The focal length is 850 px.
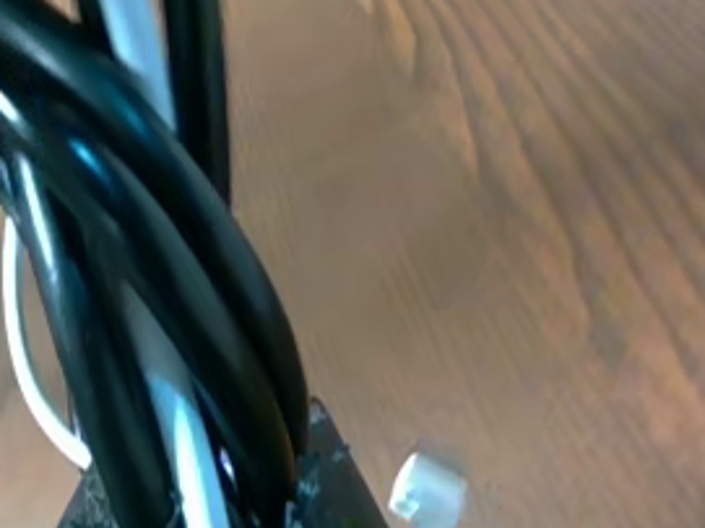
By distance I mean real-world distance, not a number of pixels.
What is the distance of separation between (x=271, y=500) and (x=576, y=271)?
256 millimetres

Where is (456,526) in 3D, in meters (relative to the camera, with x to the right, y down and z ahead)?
(0.030, 0.079, 0.274)

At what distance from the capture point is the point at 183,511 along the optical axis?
74mm

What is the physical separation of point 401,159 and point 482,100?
0.150 ft

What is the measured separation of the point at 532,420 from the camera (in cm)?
28.8

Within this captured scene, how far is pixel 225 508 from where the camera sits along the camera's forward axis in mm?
75

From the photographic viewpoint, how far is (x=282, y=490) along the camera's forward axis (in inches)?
3.08

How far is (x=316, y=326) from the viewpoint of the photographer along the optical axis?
0.335 metres

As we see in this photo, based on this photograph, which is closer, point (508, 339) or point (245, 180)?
point (508, 339)

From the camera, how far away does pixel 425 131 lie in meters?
0.383

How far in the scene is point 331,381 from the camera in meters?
0.318

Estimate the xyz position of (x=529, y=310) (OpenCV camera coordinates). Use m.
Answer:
(0.060, 0.016, 0.313)

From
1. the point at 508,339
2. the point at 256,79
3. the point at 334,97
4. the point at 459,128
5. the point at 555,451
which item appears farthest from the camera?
the point at 256,79

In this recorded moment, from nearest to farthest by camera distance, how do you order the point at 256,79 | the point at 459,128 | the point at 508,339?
the point at 508,339, the point at 459,128, the point at 256,79

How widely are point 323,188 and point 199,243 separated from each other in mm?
307

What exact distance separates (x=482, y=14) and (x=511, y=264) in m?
0.155

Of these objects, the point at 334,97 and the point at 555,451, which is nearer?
the point at 555,451

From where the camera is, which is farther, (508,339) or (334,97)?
(334,97)

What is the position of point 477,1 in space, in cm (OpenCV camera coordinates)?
(6.1, -13.2, 43.0)

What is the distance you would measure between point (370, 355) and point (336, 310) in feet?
0.084

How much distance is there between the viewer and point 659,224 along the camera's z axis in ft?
1.050

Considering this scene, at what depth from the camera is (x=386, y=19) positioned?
1.452 ft
